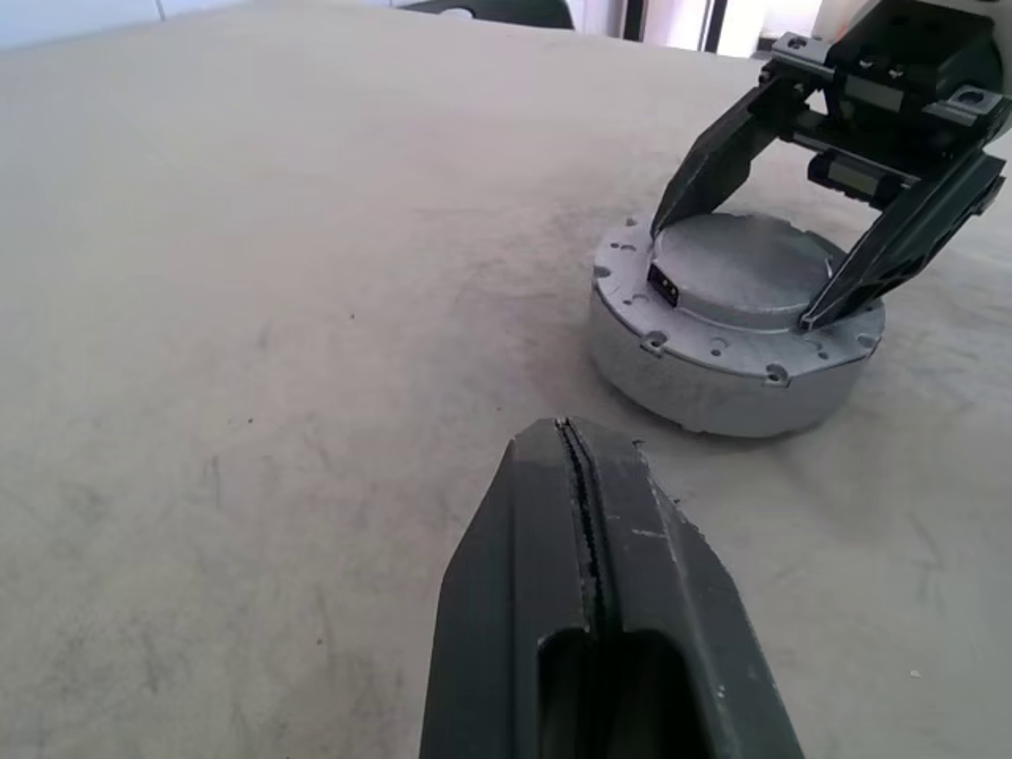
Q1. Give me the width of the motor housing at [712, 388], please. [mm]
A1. I'd estimate 87 mm.

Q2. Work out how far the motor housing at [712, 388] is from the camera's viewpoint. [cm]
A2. Close to 18.0 cm.

